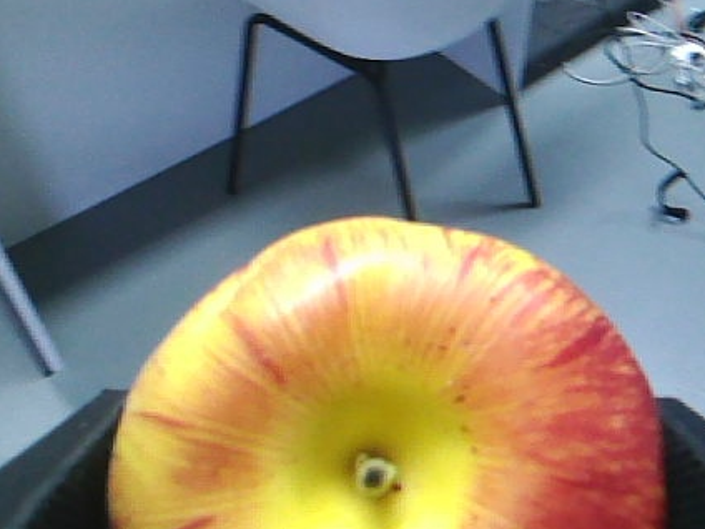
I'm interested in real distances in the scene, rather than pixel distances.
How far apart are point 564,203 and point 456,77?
0.482 metres

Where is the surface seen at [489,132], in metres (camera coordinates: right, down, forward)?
(0.317, -0.307, 1.879)

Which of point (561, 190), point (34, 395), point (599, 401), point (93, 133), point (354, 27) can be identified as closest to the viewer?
point (599, 401)

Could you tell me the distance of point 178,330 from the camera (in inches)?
4.51

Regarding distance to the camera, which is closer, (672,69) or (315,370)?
(315,370)

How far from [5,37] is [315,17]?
535mm

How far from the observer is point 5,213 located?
1614mm

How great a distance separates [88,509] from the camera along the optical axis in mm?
102

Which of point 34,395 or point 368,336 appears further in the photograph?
point 34,395

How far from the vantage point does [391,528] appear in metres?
0.098

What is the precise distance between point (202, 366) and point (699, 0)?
2479 millimetres

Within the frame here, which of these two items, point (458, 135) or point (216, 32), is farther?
point (458, 135)

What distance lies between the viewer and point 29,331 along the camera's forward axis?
1376mm

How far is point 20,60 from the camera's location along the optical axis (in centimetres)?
142.4

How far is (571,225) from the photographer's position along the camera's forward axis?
1687 millimetres

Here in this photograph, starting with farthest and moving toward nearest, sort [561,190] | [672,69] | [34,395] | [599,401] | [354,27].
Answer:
1. [672,69]
2. [561,190]
3. [34,395]
4. [354,27]
5. [599,401]

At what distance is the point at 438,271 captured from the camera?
0.362 ft

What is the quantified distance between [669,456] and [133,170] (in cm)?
173.6

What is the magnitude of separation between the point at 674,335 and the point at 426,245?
4.968ft

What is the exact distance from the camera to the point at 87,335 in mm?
1520

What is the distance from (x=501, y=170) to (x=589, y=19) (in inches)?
21.37

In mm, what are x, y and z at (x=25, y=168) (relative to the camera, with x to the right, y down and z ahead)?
(-610, -180, 1576)

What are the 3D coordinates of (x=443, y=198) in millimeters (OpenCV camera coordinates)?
(193, -140, 1740)
